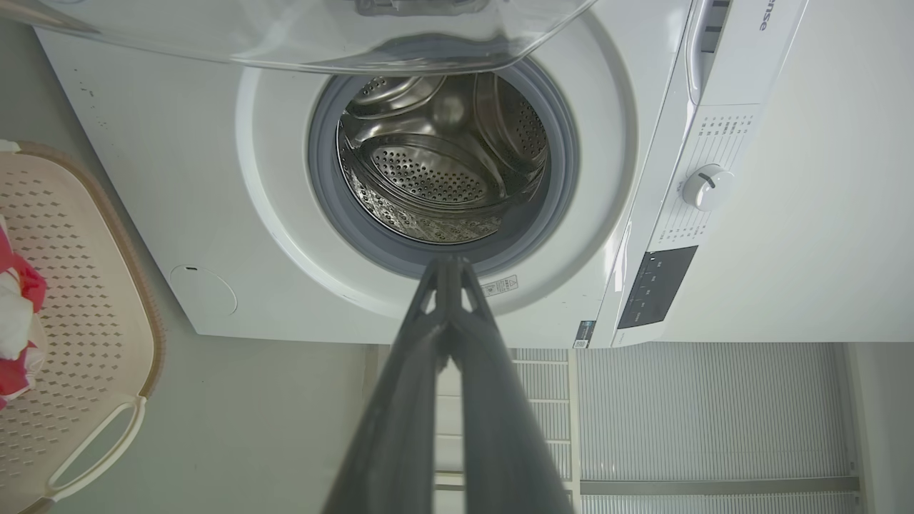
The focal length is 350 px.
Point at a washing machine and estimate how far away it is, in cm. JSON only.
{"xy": [268, 180], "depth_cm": 47.0}
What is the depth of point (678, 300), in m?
0.58
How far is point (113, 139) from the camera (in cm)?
43.4
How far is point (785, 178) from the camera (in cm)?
45.6
